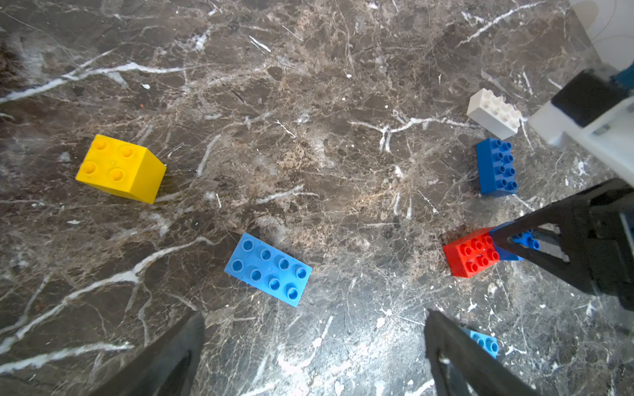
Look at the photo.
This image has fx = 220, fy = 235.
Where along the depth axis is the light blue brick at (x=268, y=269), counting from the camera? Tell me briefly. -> Its depth is about 17.7 cm.
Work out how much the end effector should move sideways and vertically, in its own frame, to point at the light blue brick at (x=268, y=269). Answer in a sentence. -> The gripper should go 3.6 cm to the left and 3.9 cm down.
